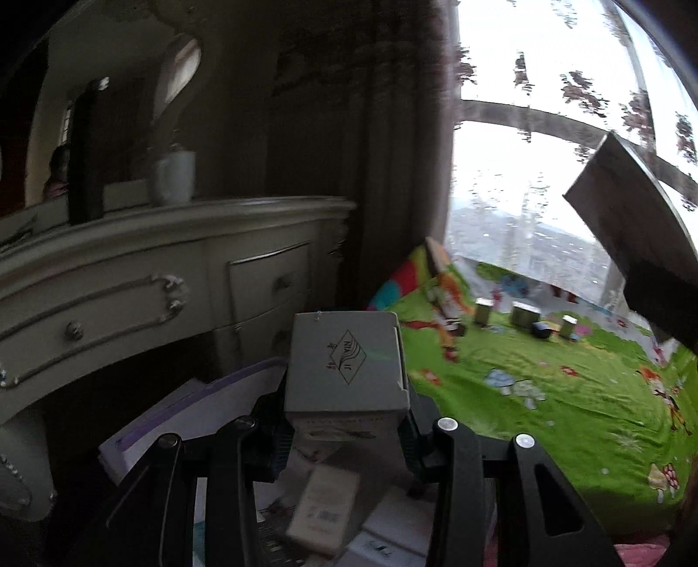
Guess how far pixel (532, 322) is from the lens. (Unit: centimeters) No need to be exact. Roughly 49 cm from the viewpoint.
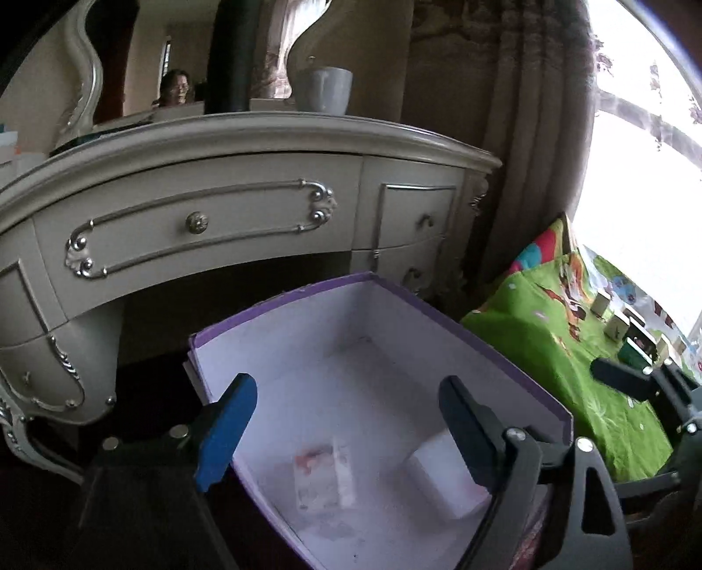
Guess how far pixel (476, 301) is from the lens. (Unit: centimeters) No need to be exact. Roughly 63 cm from the viewpoint.
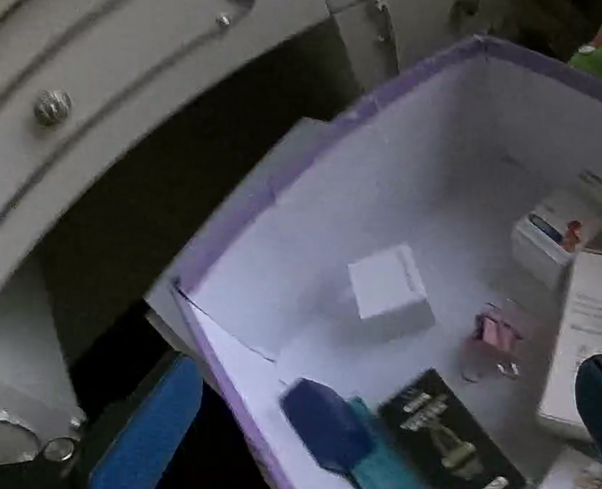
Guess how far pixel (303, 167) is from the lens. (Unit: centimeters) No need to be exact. Roughly 26 cm from the viewpoint.
